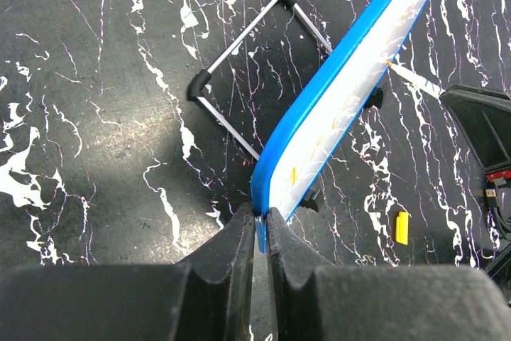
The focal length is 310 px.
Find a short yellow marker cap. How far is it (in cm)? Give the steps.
Pixel: (402, 220)
Edges: (401, 243), (402, 211)
Size in the image = √((402 - 401)² + (243 - 211)²) = 32 px
Physical size ≈ 4.0 cm
Distance = focal length · physical size / size in the image = 310 · 4.0 / 32 = 38.8 cm
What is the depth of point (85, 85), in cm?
23.1
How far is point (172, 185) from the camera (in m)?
0.262
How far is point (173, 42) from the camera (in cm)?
26.2
